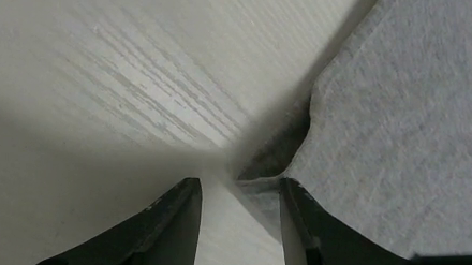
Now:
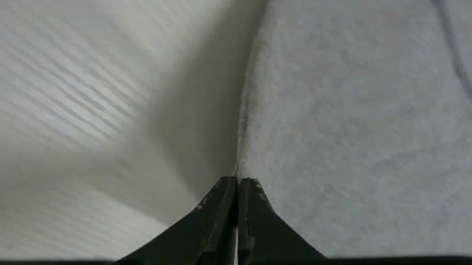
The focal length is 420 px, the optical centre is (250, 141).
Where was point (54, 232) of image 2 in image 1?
out of view
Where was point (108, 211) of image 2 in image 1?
out of view
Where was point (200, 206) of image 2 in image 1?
on the gripper
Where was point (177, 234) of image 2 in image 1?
on the gripper
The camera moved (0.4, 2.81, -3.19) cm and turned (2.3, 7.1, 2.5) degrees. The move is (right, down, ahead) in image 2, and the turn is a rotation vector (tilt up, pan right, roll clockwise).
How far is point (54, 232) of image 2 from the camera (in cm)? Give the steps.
In image 1: out of view, so can't triangulate
Estimated depth: about 15.6 cm
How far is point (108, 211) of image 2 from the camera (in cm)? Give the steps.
In image 1: out of view, so can't triangulate
Estimated depth: about 17.0 cm
